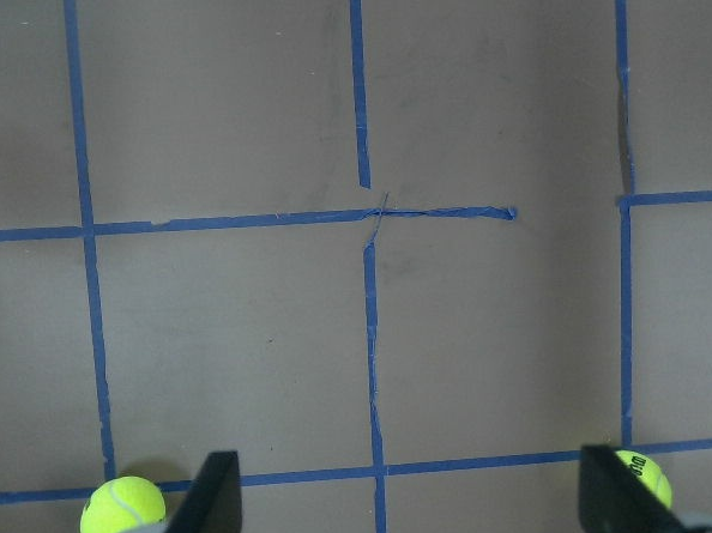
Operator: The spot at (37,415) — depth?
1) 21.5 cm 2) 32.8 cm 3) 50.1 cm
Robot: 3
Operator: How far back from the lens is the spot at (278,528)?
1) 52.1 cm 2) 98.9 cm
Robot: 1
Operator: Report the point-to-point distance between the spot at (37,415) and the spot at (77,520).
1) 6.1 cm 2) 10.4 cm 3) 30.3 cm 4) 17.8 cm
Robot: 2
